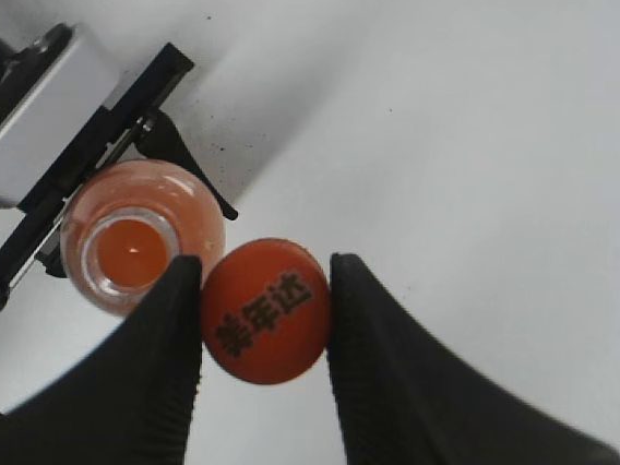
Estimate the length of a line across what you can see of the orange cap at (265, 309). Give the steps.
Physical span ≈ 2.9 cm
Edges: (265, 238), (265, 384)
Span in pixels = 384 − 238 = 146 px
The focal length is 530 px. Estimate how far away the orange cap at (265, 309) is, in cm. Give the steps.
Depth = focal length × physical span / span in pixels = 530 × 2.9 / 146 = 10.5 cm
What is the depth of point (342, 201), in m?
0.394
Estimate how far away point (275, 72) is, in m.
0.392
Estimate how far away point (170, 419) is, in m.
0.082
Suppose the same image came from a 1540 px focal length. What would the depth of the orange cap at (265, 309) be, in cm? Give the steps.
Depth = focal length × physical span / span in pixels = 1540 × 2.9 / 146 = 30.6 cm
